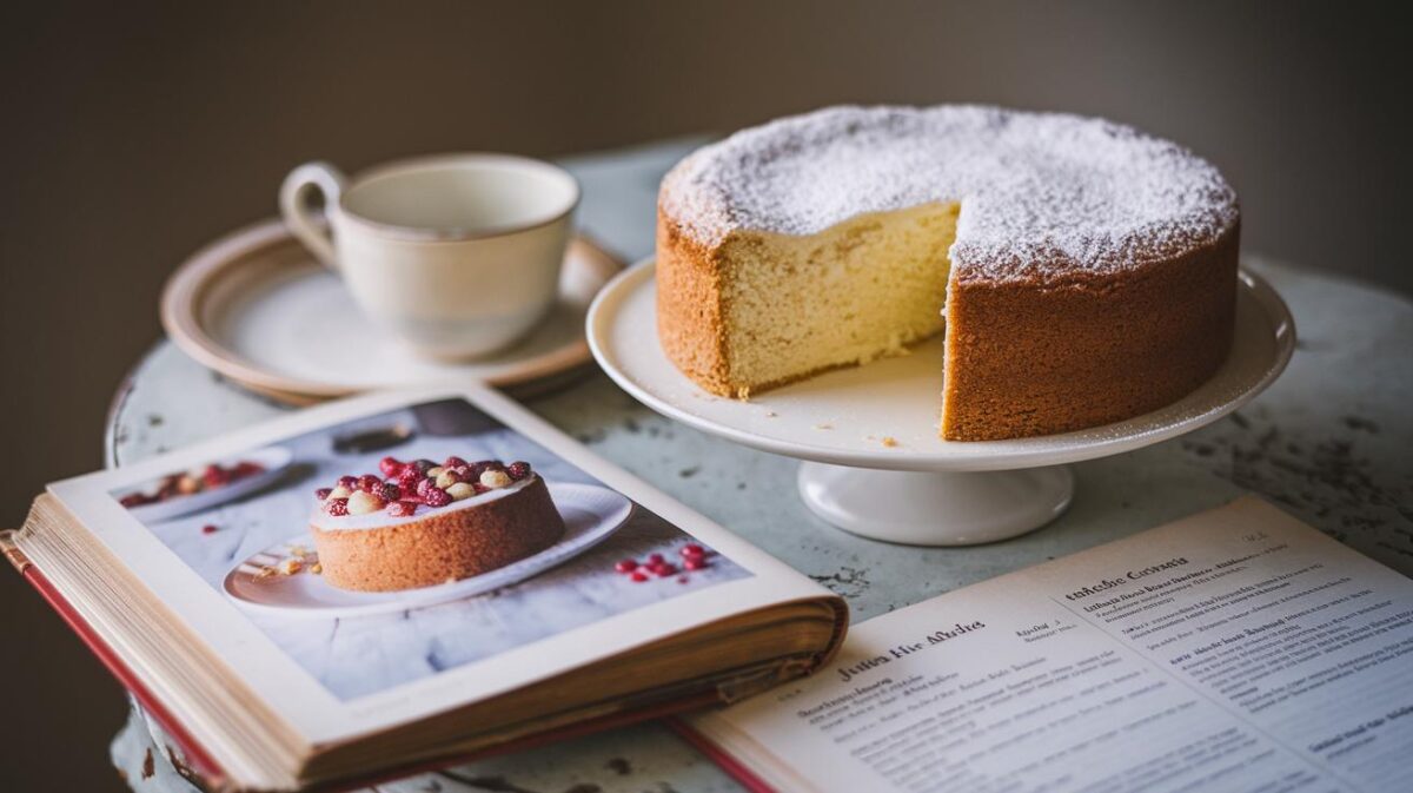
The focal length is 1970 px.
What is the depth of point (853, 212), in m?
0.666
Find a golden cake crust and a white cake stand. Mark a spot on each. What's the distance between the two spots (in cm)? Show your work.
Golden cake crust: at (1008, 260), depth ~ 61.8 cm
White cake stand: at (899, 440), depth ~ 61.7 cm
Offset across the image ~ 6.6 cm
Depth offset = 61.8 - 61.7 = 0.1 cm
Distance = sqrt(offset across the image**2 + depth offset**2) = sqrt(6.6**2 + 0.1**2) = 6.6 cm
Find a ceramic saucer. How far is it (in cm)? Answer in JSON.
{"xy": [326, 335], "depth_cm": 78.1}
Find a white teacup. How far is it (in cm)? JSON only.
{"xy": [440, 245], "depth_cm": 71.1}
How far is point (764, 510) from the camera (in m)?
0.658
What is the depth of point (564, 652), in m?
0.532
